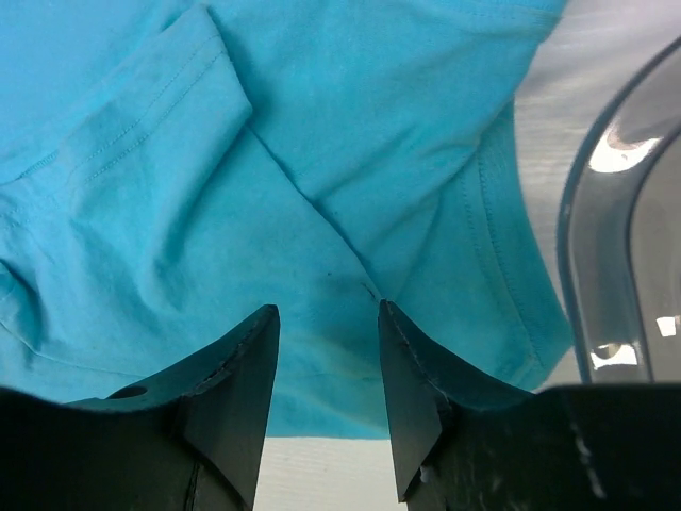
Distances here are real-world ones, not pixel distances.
straight-line distance pixel (28, 219) to pixel (428, 77) = 20 centimeters.
depth of pixel (40, 214) = 20 centimeters.
farther object (pixel (171, 281) | pixel (230, 342)) = Pixel (171, 281).
depth to pixel (428, 77) = 15 centimeters.
